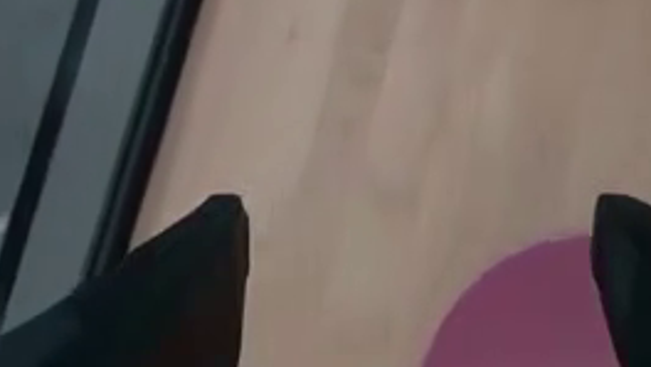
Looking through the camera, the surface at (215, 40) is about 0.59 m away.
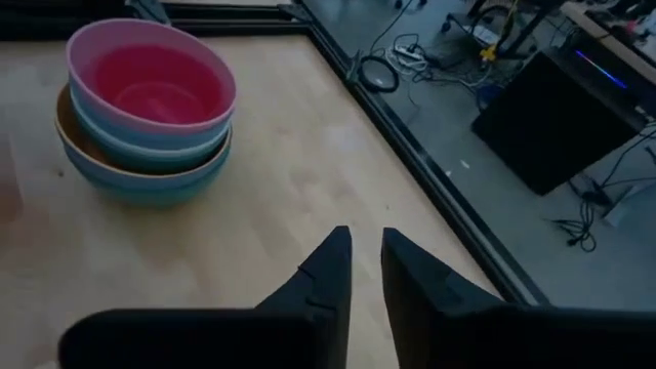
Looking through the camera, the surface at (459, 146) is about 2.03 m away.
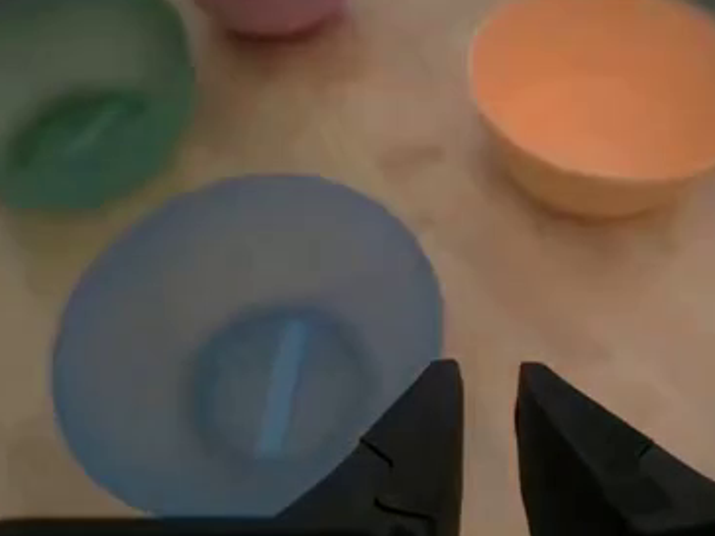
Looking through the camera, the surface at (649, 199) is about 0.34 m away.
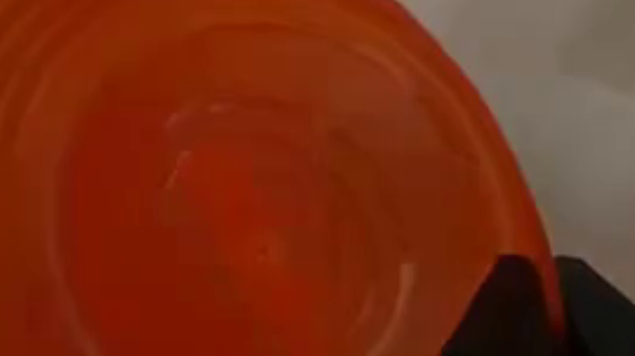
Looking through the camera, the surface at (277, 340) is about 0.14 m away.
